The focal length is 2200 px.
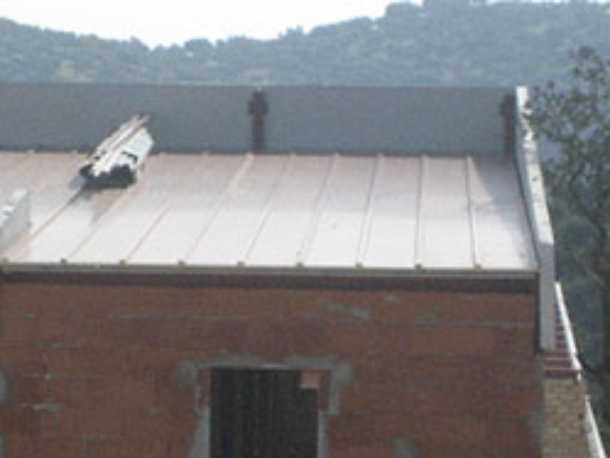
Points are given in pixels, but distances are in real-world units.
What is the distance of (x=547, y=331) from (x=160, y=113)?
9080 mm

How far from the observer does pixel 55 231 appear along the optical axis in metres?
19.2

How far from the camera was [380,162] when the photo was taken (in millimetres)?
24432

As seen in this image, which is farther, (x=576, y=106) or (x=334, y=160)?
(x=334, y=160)

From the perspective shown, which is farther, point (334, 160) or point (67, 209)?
point (334, 160)

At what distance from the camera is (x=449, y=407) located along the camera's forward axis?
56.8ft

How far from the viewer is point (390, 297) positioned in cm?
1738

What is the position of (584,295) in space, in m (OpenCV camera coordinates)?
(5.43, 1.29, 43.31)

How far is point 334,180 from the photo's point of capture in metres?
23.0

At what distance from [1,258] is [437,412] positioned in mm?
3699

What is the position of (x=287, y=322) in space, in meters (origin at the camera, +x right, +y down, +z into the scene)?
(-0.14, 0.73, 17.39)

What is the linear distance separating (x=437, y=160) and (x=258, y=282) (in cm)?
752

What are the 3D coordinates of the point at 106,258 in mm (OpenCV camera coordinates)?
(-1616, 239, 17887)

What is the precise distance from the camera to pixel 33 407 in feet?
57.3

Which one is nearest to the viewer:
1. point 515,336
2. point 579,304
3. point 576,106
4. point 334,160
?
point 515,336

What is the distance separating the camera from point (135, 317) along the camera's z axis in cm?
1742

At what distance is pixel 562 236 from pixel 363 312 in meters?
22.6

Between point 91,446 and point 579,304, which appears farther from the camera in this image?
point 579,304

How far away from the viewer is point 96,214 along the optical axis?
20.3 metres

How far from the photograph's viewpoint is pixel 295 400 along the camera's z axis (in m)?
23.3

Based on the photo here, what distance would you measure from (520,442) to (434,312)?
1.21 m

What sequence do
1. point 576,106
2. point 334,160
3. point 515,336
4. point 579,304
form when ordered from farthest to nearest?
1. point 579,304
2. point 334,160
3. point 576,106
4. point 515,336

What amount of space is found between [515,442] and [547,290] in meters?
1.22
